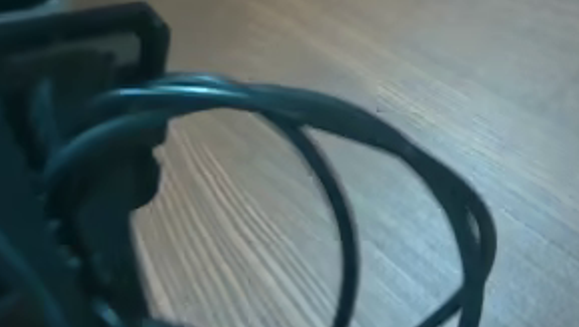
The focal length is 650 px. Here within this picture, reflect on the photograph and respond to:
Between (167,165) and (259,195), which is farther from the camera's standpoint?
(167,165)

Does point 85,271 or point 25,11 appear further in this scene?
point 25,11

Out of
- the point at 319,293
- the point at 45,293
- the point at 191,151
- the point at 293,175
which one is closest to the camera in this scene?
the point at 45,293

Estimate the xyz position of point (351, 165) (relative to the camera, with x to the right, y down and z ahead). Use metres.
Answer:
(0.044, 0.001, 0.454)

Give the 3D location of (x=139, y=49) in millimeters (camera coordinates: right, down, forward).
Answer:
(-44, -34, 196)

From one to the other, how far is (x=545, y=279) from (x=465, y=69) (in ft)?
0.568

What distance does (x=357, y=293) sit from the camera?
38.7 cm

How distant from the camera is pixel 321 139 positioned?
1.582 ft

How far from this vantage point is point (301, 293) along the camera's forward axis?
412mm

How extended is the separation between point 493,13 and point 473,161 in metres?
0.136

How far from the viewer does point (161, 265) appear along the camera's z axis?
1.610 ft

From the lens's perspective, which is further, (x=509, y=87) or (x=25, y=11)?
(x=509, y=87)

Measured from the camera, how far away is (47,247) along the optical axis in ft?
0.479

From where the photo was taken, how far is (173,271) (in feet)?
1.578

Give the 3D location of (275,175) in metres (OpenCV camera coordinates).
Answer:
(-0.009, 0.008, 0.485)

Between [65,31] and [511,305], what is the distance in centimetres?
26.1

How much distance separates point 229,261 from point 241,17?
0.915 ft

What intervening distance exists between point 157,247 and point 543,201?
28.2cm

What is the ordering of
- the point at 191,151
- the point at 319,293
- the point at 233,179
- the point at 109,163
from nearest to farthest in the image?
the point at 109,163
the point at 319,293
the point at 233,179
the point at 191,151

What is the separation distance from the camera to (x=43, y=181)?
6.15 inches

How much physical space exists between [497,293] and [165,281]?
0.237 metres

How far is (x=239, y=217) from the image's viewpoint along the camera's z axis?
479 millimetres

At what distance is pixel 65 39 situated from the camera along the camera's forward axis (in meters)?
0.181
